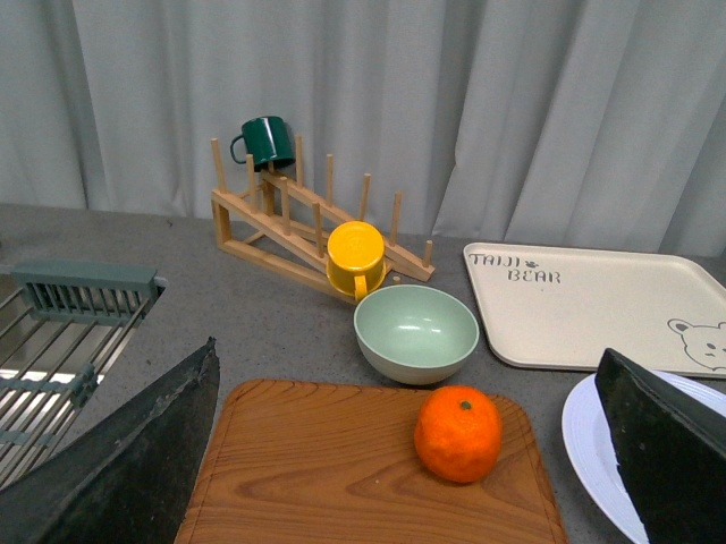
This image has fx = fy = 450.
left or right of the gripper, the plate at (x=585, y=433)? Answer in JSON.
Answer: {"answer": "right"}
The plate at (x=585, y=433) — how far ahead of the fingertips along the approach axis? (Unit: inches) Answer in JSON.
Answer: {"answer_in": 8.3}
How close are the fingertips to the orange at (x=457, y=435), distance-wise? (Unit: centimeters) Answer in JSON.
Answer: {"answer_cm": 27.9}
